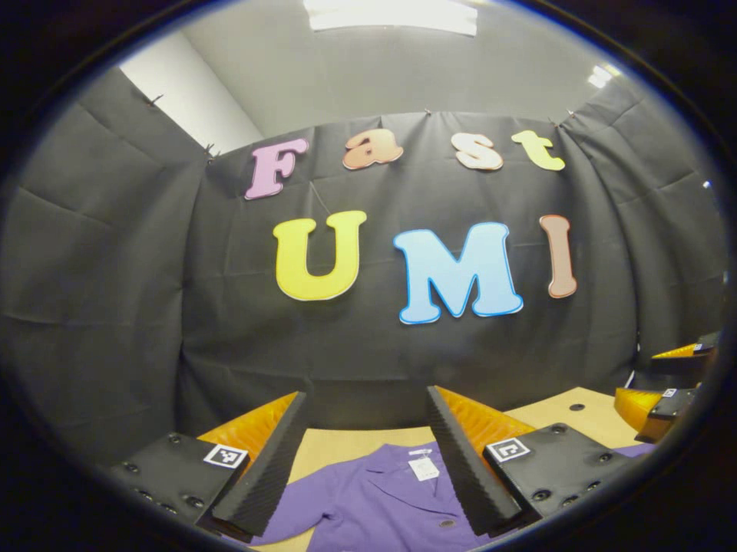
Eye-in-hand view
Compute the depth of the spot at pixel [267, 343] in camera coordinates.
Roughly 827 mm
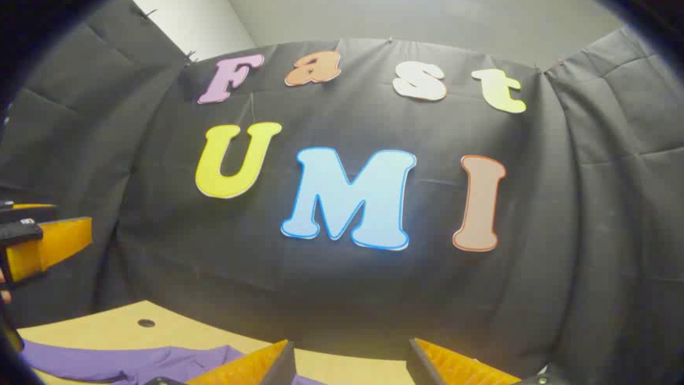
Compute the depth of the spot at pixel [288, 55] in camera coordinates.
Roughly 943 mm
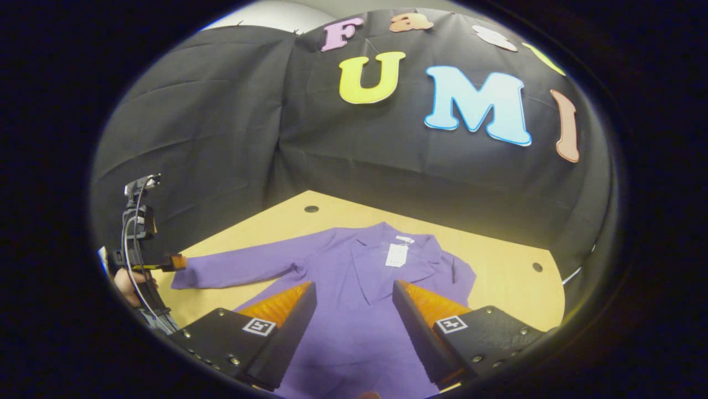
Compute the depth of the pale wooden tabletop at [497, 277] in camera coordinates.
Roughly 302 mm
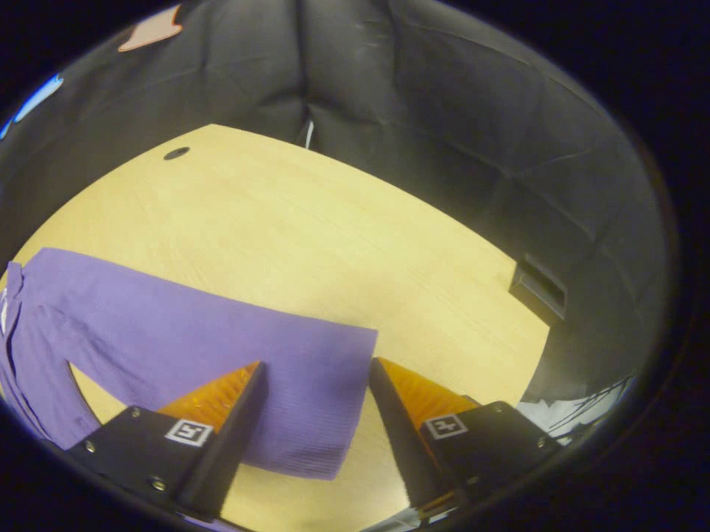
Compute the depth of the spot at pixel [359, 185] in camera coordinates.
Roughly 266 mm
